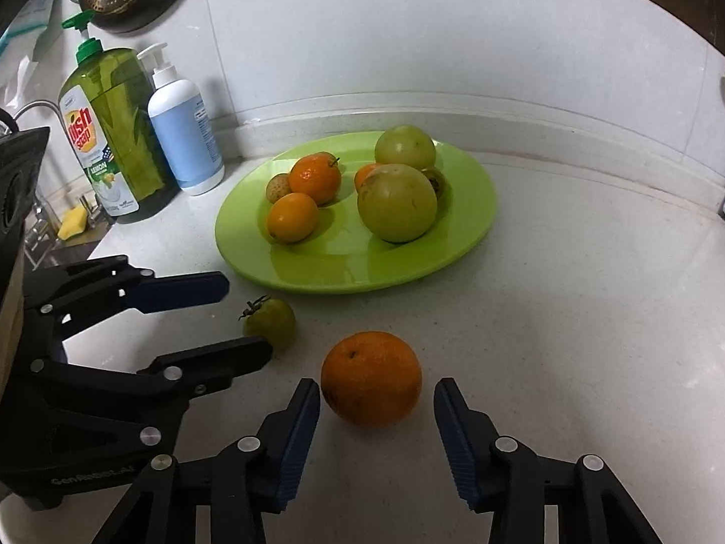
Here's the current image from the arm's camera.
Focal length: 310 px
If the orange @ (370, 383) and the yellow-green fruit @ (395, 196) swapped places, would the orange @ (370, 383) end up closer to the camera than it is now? no
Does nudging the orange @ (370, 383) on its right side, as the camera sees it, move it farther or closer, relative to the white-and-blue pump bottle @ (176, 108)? closer
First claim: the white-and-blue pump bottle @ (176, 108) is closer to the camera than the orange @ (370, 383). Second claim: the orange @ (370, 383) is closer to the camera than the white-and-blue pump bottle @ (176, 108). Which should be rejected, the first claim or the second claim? the first claim
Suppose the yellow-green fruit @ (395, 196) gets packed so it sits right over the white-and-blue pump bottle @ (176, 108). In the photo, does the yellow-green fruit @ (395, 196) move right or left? left
